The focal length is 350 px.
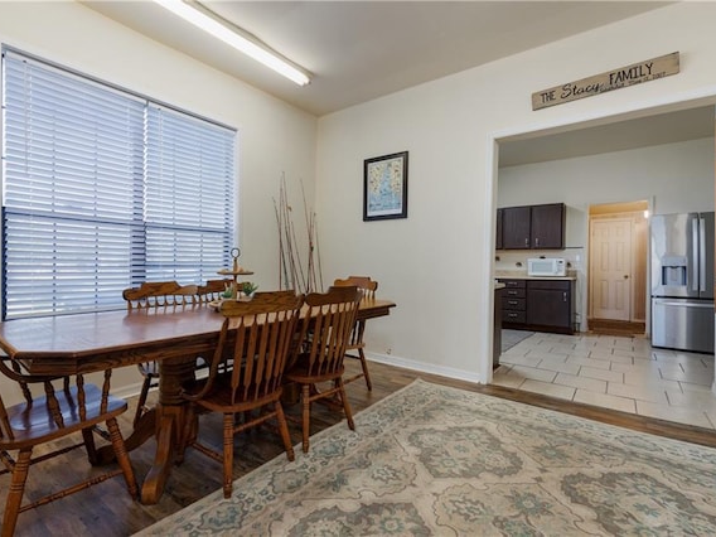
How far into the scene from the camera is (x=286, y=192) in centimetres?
405

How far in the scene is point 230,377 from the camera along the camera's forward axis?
1919 millimetres

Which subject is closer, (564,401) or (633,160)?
(564,401)

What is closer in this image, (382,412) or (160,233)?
(382,412)

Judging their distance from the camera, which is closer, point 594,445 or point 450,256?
point 594,445

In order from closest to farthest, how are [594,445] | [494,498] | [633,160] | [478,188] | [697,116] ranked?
[494,498]
[594,445]
[478,188]
[697,116]
[633,160]

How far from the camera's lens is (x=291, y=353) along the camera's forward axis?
7.06 feet

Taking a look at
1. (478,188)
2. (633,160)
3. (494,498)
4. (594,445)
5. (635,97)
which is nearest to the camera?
(494,498)

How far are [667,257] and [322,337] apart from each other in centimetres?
499

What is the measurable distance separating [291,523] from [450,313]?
2.44m

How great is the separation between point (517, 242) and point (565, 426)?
441 centimetres

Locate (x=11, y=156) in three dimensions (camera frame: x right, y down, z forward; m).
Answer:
(-2.24, -0.72, 2.17)

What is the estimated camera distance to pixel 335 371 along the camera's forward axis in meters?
2.14

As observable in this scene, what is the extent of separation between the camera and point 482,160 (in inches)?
129

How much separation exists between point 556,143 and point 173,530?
5949 millimetres

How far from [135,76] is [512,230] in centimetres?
582

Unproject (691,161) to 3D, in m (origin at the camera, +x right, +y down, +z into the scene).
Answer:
(4.68, -1.50, 5.12)

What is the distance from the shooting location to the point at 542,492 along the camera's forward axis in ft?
5.49

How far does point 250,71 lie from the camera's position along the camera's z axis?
3317 millimetres

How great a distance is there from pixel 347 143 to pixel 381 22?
5.39 feet

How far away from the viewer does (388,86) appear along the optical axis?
3.69 m

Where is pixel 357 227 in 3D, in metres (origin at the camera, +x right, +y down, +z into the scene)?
(-0.02, -0.49, 4.16)

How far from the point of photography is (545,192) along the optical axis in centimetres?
623
